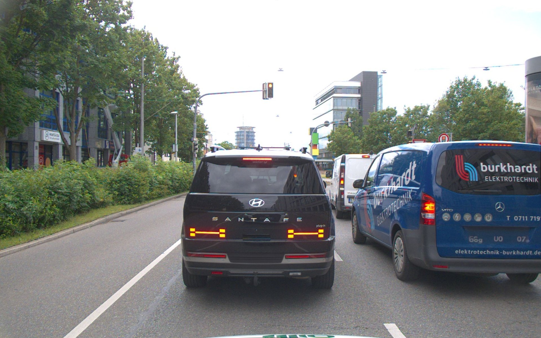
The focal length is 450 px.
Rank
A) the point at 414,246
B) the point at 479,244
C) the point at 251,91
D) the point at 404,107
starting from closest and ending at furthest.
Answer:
the point at 479,244 → the point at 414,246 → the point at 251,91 → the point at 404,107

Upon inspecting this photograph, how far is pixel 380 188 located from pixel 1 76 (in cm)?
1672

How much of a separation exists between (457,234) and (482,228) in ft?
1.09

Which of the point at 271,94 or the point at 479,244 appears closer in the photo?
the point at 479,244

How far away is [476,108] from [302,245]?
148ft

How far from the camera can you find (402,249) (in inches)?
255

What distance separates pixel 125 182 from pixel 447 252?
556 inches

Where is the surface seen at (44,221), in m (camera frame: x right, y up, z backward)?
(-5.70, -1.30, -11.26)

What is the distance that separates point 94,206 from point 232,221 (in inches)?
469

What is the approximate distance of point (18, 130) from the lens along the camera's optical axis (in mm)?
19821

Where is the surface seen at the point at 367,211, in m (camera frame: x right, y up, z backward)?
(1.73, -0.80, -8.53)

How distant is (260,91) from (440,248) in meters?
23.5

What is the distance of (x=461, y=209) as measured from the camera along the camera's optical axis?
547cm

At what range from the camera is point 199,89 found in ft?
195

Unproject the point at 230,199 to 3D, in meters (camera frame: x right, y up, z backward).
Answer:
(-0.48, -0.35, -4.97)

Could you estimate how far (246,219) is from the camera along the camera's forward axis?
4.85 meters

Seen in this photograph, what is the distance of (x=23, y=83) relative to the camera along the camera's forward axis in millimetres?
20566

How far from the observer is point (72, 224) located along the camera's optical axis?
12119 mm

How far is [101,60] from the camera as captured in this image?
26044 millimetres

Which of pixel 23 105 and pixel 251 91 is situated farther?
pixel 251 91

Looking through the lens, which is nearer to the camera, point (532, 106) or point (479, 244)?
point (479, 244)

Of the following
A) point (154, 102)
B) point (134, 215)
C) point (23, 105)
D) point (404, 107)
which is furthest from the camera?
point (404, 107)

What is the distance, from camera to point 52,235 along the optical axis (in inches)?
416
